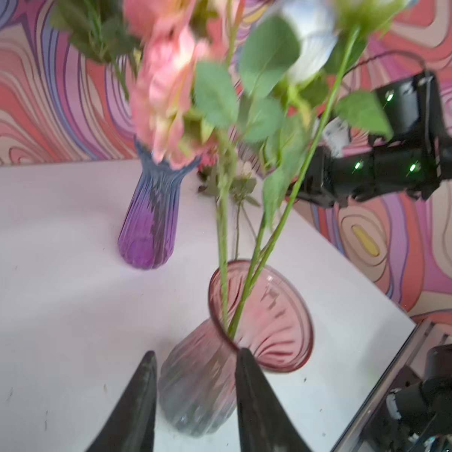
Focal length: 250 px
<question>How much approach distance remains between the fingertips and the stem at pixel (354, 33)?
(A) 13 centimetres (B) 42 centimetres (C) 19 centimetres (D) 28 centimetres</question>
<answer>(C)</answer>
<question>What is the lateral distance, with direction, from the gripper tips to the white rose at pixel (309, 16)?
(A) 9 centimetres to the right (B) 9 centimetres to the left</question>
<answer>(A)</answer>
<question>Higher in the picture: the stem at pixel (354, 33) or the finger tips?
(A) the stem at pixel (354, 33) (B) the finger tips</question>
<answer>(A)</answer>
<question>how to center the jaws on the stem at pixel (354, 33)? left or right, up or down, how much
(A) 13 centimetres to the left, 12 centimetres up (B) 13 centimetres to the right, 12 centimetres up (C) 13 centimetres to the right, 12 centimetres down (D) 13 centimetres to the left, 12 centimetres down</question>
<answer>(B)</answer>
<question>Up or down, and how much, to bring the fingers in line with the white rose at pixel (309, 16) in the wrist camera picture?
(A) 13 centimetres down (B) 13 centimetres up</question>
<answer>(B)</answer>
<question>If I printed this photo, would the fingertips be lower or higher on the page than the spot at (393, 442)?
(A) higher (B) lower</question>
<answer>(A)</answer>
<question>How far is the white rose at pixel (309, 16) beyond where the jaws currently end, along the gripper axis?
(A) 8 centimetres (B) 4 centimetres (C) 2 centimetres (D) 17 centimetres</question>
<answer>(D)</answer>
